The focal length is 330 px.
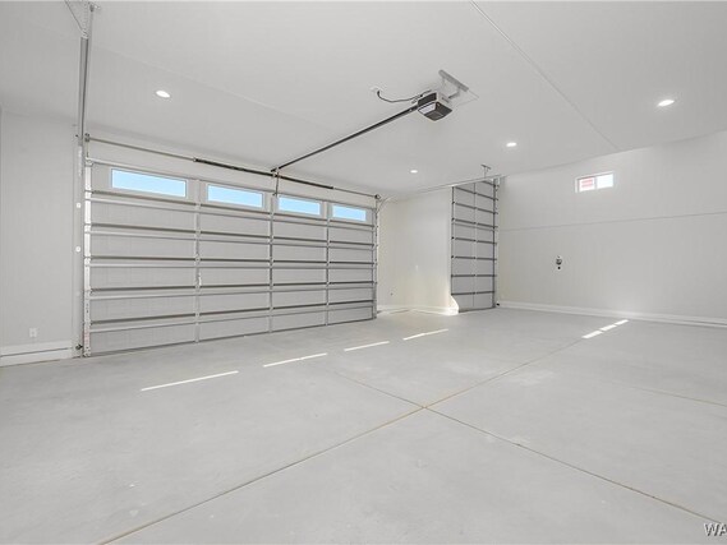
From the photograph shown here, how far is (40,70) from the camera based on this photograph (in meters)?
3.40

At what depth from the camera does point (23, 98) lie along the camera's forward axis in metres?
3.94

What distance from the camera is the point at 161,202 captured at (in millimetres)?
5366

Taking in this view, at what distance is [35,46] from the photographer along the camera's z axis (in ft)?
9.95

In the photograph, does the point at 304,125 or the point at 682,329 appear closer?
the point at 304,125

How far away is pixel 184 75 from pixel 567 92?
4.23 m

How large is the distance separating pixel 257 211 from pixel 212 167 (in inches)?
42.2

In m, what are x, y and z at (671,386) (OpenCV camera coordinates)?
(3.32, 1.23, 3.52)

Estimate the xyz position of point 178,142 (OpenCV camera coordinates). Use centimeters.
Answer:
(-295, -208, 528)

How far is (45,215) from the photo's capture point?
4430 millimetres

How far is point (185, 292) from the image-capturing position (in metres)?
5.59

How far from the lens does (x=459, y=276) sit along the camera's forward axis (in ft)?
32.5

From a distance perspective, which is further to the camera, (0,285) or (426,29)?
(0,285)

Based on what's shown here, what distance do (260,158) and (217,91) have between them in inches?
90.8

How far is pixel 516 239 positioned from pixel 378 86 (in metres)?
9.13

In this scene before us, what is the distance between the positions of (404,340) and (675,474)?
4146 millimetres

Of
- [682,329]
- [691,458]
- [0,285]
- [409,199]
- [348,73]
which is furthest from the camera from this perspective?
[409,199]

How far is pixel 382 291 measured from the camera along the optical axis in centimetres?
995

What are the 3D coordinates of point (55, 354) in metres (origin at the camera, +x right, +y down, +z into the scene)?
(-4.15, 1.10, 4.48)

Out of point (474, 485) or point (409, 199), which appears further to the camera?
point (409, 199)

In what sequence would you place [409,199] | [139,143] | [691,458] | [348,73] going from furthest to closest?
[409,199], [139,143], [348,73], [691,458]

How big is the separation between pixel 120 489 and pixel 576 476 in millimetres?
2595

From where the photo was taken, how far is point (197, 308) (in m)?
5.71
